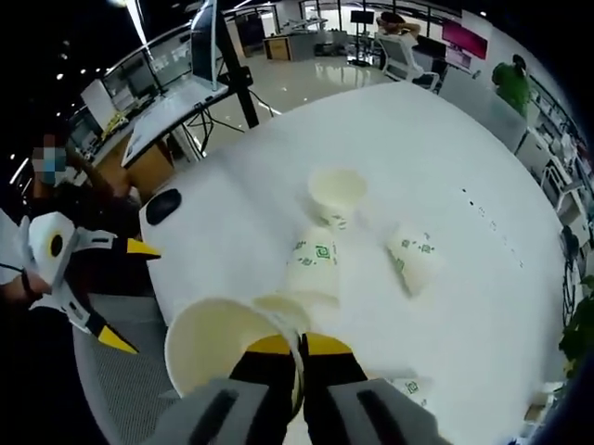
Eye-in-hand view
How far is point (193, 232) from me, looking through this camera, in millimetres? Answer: 320 millimetres.
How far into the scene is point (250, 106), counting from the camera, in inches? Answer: 17.9 inches.
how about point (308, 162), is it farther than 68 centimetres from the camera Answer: No.
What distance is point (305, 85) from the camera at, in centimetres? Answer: 212.6 centimetres.
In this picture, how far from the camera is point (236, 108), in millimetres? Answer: 1982 millimetres.
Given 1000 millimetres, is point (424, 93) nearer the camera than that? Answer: Yes.
